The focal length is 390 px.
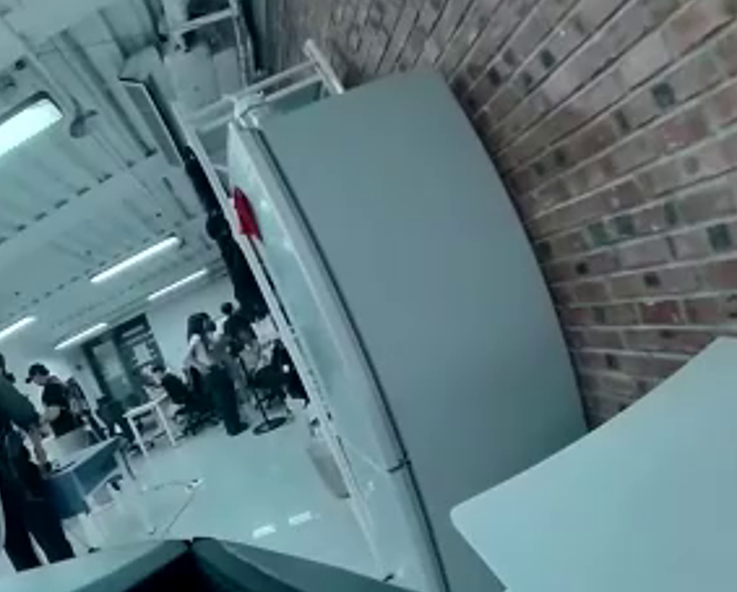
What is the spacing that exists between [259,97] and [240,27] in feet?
4.01

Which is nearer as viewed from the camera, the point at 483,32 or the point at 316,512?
the point at 483,32

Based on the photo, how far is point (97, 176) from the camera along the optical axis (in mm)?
2799

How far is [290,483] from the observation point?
252.9 centimetres

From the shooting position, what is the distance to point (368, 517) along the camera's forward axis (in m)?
1.34

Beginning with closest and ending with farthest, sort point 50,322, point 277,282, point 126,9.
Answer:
point 277,282 < point 126,9 < point 50,322

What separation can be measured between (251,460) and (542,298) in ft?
10.01

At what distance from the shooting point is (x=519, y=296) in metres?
1.00

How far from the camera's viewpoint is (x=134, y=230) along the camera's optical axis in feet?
12.07

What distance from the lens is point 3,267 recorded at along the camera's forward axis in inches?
101.65

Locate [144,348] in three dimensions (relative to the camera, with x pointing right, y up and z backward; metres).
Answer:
(-2.520, -0.571, -3.972)

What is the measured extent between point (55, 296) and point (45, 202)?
1.29 m

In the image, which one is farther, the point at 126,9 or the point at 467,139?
the point at 126,9

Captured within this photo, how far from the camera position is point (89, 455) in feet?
6.10

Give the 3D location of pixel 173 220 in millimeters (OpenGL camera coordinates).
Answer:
(-2078, 903, -3979)

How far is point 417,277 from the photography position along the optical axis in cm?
91.6

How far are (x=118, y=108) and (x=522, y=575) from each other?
10.145 ft

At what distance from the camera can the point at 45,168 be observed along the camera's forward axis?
2234mm

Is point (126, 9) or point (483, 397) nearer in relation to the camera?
point (483, 397)

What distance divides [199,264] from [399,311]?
3873 millimetres

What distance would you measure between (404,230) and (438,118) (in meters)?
0.31

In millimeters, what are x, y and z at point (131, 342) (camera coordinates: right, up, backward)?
(-2666, -504, -3914)

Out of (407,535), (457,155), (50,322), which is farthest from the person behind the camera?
(50,322)
